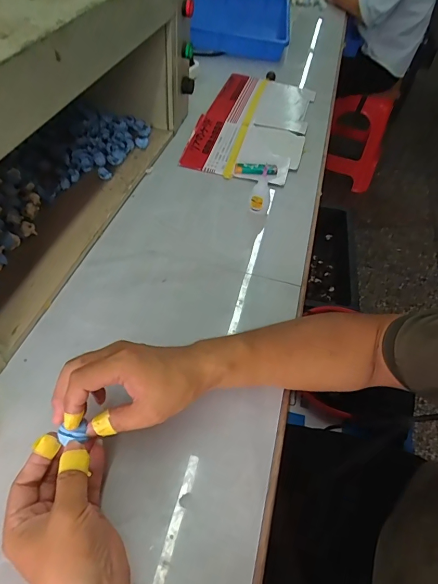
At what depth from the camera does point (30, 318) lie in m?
0.49

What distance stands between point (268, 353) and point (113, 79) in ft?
1.95

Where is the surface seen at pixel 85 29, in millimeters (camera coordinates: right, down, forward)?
(-147, -288, 425)

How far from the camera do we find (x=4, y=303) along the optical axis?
49.9 cm

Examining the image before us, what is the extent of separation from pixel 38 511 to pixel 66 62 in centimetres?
43.8

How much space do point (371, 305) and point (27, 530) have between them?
139.3 centimetres

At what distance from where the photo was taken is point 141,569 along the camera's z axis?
346mm

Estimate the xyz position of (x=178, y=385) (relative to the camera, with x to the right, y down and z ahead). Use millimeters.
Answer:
(-37, 87, 359)

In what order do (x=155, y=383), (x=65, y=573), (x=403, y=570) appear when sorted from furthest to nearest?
1. (x=403, y=570)
2. (x=155, y=383)
3. (x=65, y=573)

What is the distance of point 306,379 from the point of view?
443mm

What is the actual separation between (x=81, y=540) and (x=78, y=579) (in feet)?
0.08

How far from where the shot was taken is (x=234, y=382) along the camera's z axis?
0.41 m

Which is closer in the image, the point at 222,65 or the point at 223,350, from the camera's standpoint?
the point at 223,350

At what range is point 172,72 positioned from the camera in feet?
2.28

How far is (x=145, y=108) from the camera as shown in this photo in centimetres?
74.1

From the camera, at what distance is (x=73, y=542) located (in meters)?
0.29

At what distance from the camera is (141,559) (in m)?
0.35

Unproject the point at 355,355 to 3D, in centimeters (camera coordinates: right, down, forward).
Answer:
(15.5, 7.2, 44.0)

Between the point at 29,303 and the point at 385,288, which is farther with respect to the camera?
the point at 385,288

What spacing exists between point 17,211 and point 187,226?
274mm

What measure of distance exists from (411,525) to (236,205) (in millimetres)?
529

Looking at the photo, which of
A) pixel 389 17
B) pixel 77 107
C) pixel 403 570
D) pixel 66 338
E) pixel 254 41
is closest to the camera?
pixel 403 570

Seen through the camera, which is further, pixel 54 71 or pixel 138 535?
pixel 54 71
